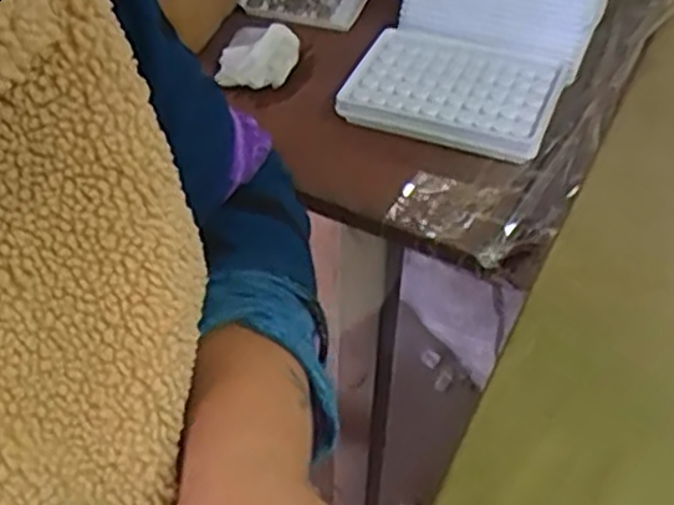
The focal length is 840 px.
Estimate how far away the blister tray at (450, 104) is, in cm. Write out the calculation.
Opposite edges: (353, 69), (551, 118)
Physical size: about 13.3 cm
Apparent size = sqrt((551 - 353)^2 + (118 - 69)^2) = 204 px
Distance = focal length * physical size / apparent size = 840 * 13.3 / 204 = 54.8 cm
